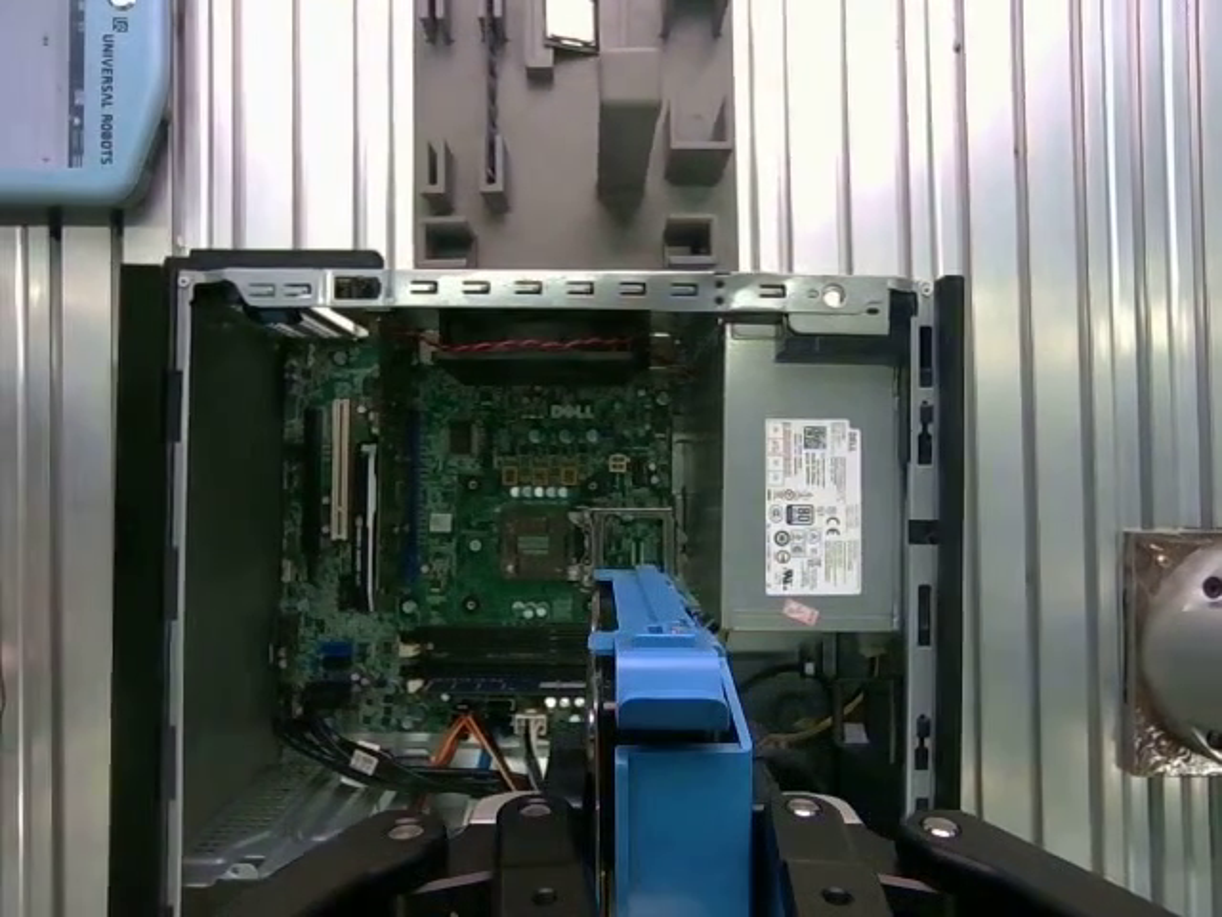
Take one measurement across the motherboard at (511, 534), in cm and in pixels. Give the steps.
Real size: about 24.3 cm
Endpoints: (284, 528), (677, 539)
Size in the image = sqrt((677 - 284)^2 + (539 - 528)^2) = 393 px
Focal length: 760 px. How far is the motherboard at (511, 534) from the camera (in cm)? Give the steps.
Depth = focal length * real size / size in the image = 760 * 24.3 / 393 = 47.0 cm
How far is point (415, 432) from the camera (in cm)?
46.7
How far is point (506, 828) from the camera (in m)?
0.107
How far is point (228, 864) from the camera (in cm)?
33.8
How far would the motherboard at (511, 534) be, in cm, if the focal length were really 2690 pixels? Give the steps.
Depth = focal length * real size / size in the image = 2690 * 24.3 / 393 = 166.3 cm
